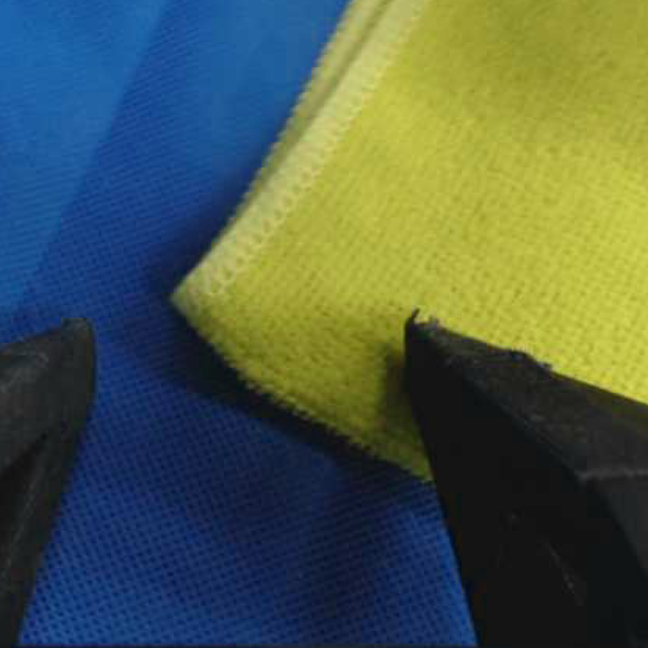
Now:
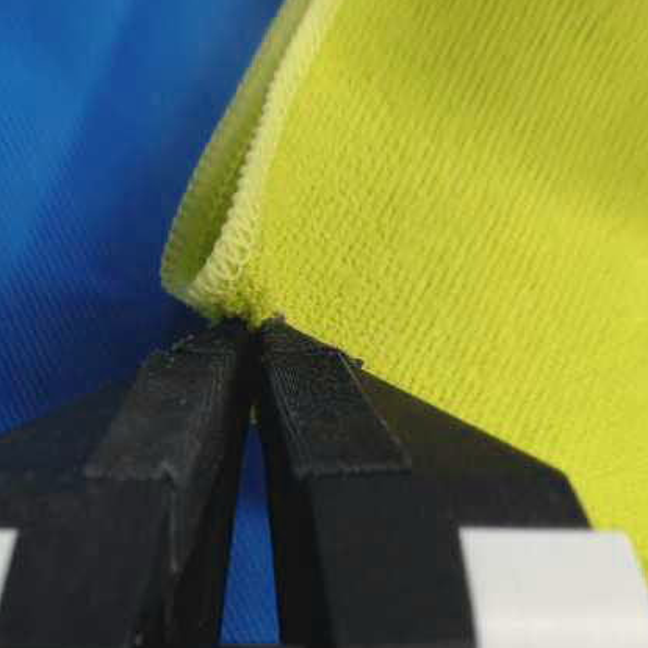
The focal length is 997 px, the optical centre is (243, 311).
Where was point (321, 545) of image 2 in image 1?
on the gripper
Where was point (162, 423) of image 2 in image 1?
on the gripper
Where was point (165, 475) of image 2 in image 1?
on the gripper
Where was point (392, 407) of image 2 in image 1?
on the gripper
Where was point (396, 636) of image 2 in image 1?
on the gripper
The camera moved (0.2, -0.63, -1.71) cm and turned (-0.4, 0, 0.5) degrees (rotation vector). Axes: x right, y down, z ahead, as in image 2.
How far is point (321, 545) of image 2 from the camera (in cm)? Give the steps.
Same point in image 1: it moves with the camera, so can't triangulate
Depth ≈ 7.7 cm
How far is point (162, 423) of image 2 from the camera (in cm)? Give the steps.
Same point in image 1: it moves with the camera, so can't triangulate
Depth ≈ 9.9 cm
